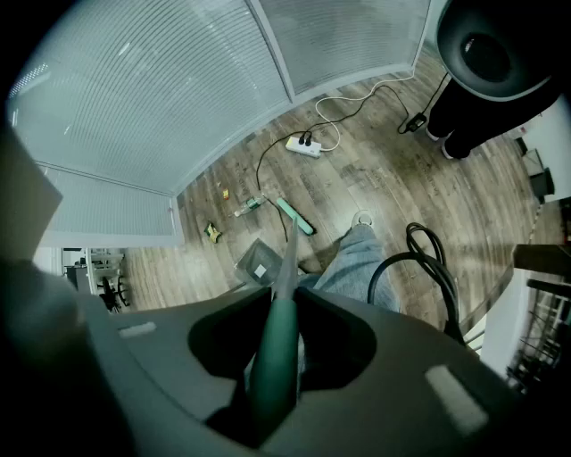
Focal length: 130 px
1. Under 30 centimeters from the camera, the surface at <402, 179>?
No
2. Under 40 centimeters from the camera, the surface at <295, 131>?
No
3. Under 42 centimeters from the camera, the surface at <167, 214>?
No
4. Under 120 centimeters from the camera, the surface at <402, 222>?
Yes
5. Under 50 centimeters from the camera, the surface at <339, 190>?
No
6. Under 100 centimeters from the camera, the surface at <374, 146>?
Yes
